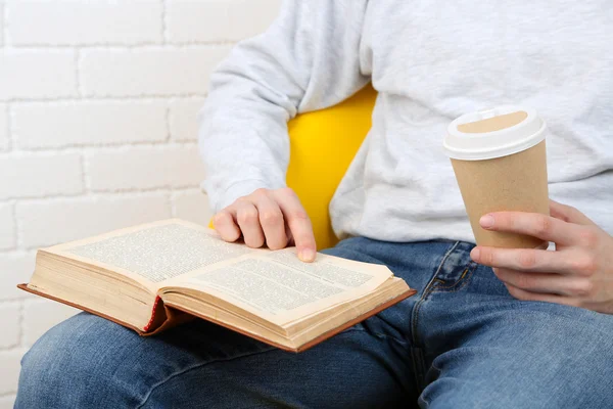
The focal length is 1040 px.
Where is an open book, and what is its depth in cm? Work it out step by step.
Position in the image: (213, 283)
Opposite edges: (38, 268), (409, 296)
Apparent span = sqrt((409 - 38)**2 + (296 - 268)**2) = 372 px
Actual span ~ 31.3 cm
Depth = focal length * actual span / apparent span = 1040 * 31.3 / 372 = 87.5 cm
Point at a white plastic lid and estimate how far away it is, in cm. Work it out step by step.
Position in the image: (493, 133)
Opposite edges: (443, 143), (546, 124)
Apparent span = sqrt((546 - 443)**2 + (143 - 124)**2) = 105 px
Actual span ~ 8.2 cm
Depth = focal length * actual span / apparent span = 1040 * 8.2 / 105 = 81.2 cm
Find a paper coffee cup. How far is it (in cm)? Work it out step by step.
Position in the image: (500, 168)
Opposite edges: (492, 108), (510, 246)
Apparent span = sqrt((510 - 492)**2 + (246 - 108)**2) = 139 px
Actual span ~ 11.1 cm
Depth = focal length * actual span / apparent span = 1040 * 11.1 / 139 = 83.1 cm
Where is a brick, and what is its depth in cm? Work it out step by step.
Position in the image: (86, 216)
Opposite edges: (20, 226), (170, 206)
Apparent span = sqrt((170 - 20)**2 + (226 - 206)**2) = 151 px
Actual span ~ 21.7 cm
Depth = focal length * actual span / apparent span = 1040 * 21.7 / 151 = 149.5 cm
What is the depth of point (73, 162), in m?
1.48
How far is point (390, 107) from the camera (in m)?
1.17
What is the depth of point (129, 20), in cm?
146.2
